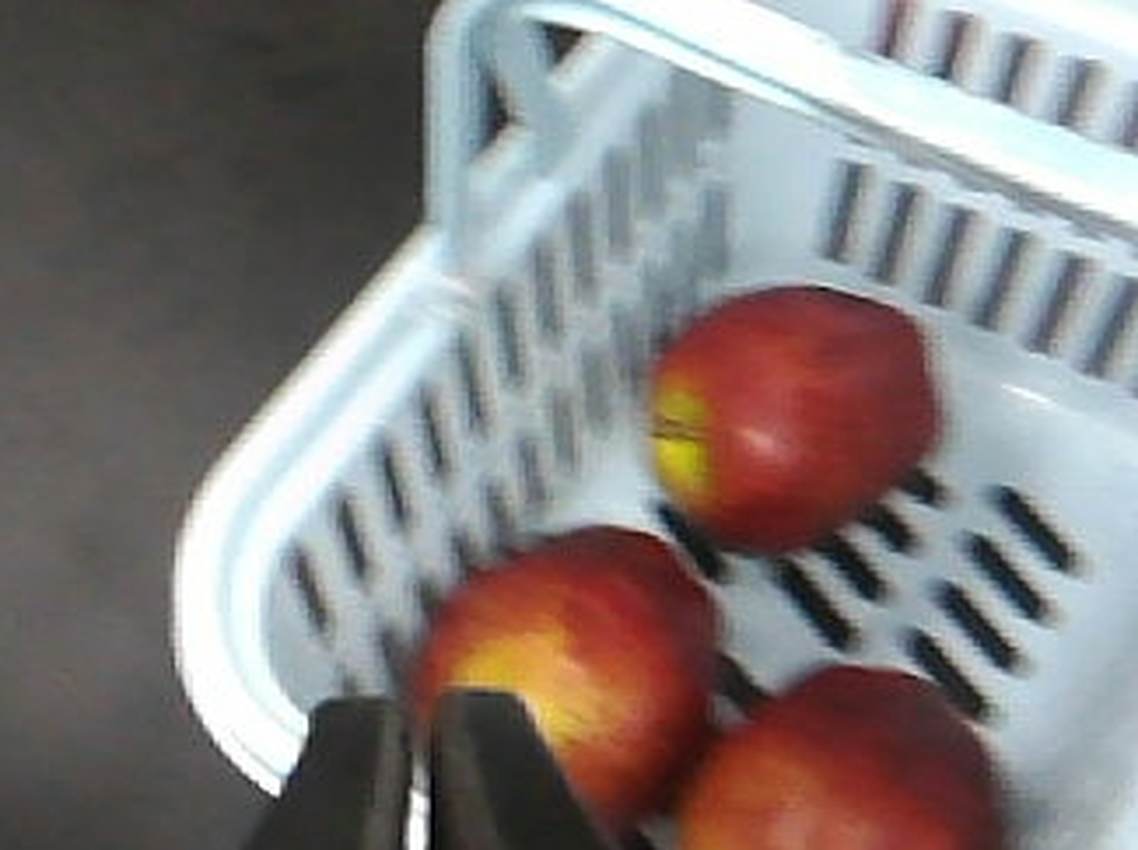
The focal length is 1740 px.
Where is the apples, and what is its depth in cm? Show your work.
Pixel: (789, 411)
Opposite edges: (649, 421), (940, 421)
Span in pixels = 940 - 649 = 291 px
Actual span ~ 7.7 cm
Distance = focal length * actual span / span in pixels = 1740 * 7.7 / 291 = 46.0 cm
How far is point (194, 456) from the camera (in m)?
0.538
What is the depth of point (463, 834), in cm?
9.7
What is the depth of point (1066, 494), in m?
0.504
